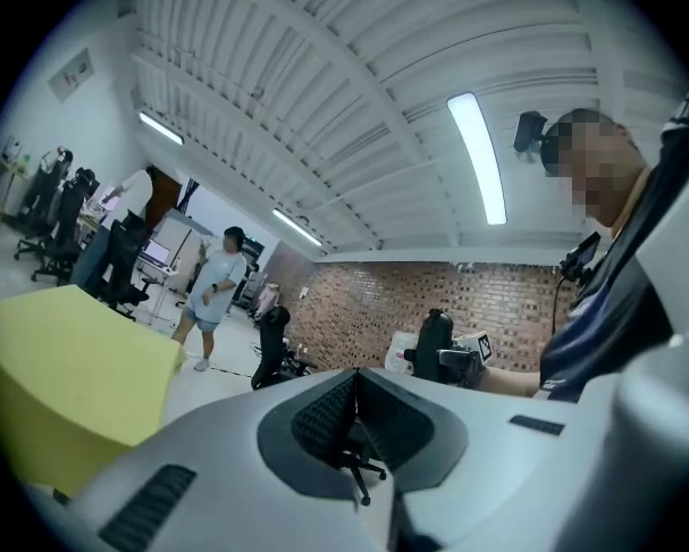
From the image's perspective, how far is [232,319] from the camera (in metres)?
4.17

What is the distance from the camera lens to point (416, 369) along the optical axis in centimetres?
29.2

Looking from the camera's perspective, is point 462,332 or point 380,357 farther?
point 380,357

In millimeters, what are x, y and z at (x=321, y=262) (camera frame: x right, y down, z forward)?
(-617, -356, 4636)

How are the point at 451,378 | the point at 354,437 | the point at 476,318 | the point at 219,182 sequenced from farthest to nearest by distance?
the point at 219,182
the point at 476,318
the point at 354,437
the point at 451,378

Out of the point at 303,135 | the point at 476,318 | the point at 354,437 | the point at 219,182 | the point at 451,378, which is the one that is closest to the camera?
the point at 451,378

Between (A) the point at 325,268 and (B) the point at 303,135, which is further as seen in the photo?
(A) the point at 325,268

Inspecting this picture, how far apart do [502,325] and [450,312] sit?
606mm

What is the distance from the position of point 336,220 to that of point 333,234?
635 millimetres

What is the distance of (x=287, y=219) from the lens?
124.74 inches

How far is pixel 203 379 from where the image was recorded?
134.6 centimetres

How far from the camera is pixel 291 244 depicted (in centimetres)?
432.5

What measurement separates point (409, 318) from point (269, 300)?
4.35 m

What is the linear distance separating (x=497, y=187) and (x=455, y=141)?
0.61 meters

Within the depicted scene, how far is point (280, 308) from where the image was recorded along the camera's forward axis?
1502 millimetres

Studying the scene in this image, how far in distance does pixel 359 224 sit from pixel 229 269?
220.6cm

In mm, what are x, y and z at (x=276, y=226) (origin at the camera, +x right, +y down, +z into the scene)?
(-1664, -1209, 3984)

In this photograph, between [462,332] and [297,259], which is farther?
[297,259]

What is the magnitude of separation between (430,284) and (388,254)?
105.4cm

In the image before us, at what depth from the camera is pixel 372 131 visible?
143.8 cm

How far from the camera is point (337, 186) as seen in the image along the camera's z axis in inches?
95.88

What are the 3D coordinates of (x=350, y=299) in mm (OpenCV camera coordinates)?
(105, 436, 3170)

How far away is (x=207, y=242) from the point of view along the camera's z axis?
375.2 centimetres
